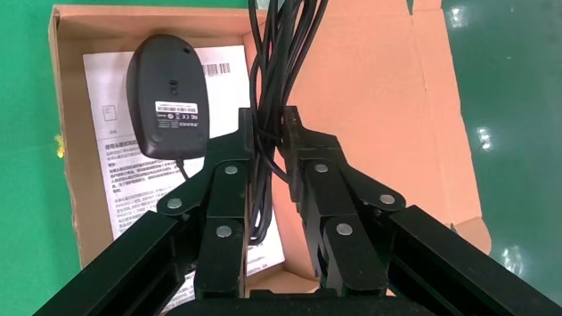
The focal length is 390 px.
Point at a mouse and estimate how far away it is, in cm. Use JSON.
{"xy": [168, 96], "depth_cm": 28.1}
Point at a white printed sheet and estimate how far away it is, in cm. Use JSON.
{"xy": [118, 166], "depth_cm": 29.2}
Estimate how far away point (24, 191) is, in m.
0.261
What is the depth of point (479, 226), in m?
0.444
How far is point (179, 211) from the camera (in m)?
0.098
